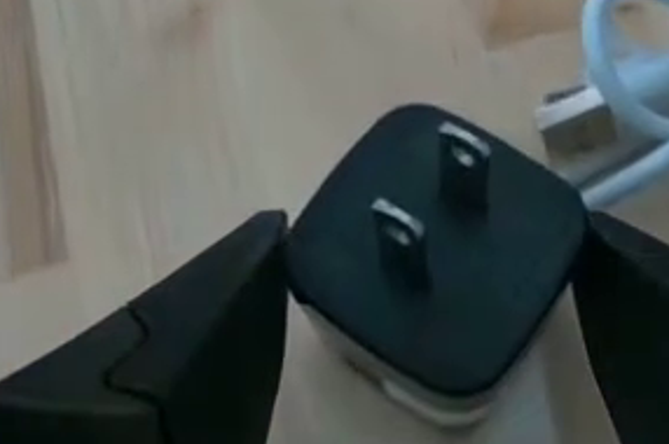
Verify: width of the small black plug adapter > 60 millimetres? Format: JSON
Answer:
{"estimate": false}
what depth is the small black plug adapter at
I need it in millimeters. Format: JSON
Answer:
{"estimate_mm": 92}
